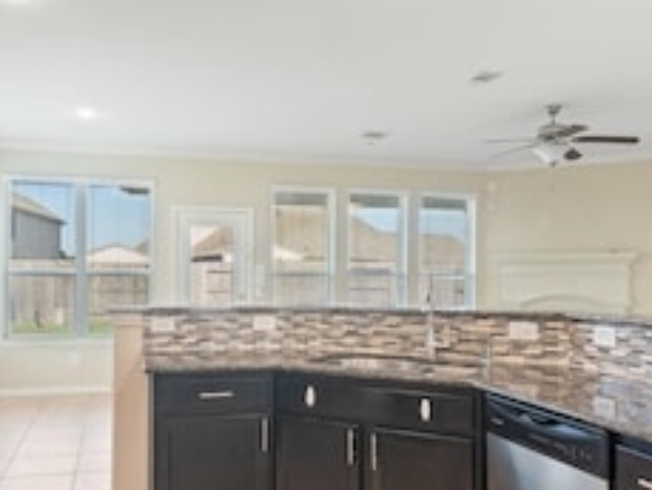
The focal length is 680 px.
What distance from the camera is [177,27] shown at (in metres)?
3.87

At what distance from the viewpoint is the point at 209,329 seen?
347cm

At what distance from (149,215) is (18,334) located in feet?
6.11

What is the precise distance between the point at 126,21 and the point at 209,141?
129 inches

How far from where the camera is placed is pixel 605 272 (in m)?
8.66

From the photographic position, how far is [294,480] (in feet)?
9.87

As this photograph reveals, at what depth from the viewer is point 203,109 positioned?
5746 mm

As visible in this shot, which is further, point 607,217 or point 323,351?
point 607,217

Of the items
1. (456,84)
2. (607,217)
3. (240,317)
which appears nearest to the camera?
(240,317)

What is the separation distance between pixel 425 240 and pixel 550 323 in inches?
224

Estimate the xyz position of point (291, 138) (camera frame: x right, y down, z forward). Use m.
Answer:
(-0.38, -1.05, 7.00)

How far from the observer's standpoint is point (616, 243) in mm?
8709

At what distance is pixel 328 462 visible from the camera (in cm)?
293

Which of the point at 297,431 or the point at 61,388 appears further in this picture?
the point at 61,388

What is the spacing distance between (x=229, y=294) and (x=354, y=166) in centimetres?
219

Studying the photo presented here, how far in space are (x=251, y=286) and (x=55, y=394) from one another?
2.43 m

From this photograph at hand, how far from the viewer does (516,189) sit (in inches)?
354

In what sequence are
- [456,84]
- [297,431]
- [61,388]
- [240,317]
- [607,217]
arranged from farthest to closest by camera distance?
[607,217]
[61,388]
[456,84]
[240,317]
[297,431]

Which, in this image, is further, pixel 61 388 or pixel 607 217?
pixel 607 217

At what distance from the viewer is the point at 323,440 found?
2.94m

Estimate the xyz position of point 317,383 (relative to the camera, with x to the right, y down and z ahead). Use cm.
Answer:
(-5, 61, 295)

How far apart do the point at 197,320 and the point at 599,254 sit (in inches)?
258

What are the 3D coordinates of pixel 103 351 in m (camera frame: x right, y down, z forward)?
(-2.41, 1.17, 7.11)
